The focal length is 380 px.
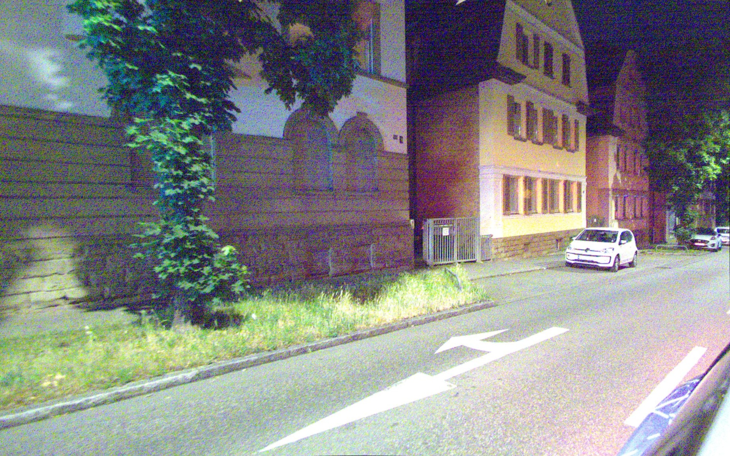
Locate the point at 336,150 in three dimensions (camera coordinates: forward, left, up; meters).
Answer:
(9.43, 0.59, 1.76)

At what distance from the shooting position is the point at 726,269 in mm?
13239

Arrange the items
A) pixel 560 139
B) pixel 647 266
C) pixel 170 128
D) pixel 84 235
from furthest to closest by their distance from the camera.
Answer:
pixel 560 139 → pixel 647 266 → pixel 84 235 → pixel 170 128

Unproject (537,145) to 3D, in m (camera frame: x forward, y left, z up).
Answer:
(16.44, -7.70, 3.27)

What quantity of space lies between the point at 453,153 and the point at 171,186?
13.0m

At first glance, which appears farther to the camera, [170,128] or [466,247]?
[466,247]

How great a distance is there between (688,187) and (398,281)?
2326cm

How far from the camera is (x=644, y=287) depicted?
30.9 feet

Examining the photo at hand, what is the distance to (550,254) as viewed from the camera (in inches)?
679

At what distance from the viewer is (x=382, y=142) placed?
34.4 feet

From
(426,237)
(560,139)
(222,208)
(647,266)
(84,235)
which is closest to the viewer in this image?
(84,235)

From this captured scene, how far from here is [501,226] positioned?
14.6 m

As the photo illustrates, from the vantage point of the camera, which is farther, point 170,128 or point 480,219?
point 480,219

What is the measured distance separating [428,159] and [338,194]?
826cm

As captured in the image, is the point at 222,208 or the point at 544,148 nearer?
the point at 222,208

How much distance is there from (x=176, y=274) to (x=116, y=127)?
3.51 metres

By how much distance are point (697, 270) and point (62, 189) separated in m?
18.0

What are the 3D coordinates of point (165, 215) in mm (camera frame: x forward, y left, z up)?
(4458, 2303, 90)

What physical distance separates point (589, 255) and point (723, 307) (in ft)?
20.7

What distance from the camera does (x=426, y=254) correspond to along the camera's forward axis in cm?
1239

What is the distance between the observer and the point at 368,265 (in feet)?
33.3

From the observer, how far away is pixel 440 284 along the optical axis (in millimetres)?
8397

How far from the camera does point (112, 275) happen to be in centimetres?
637
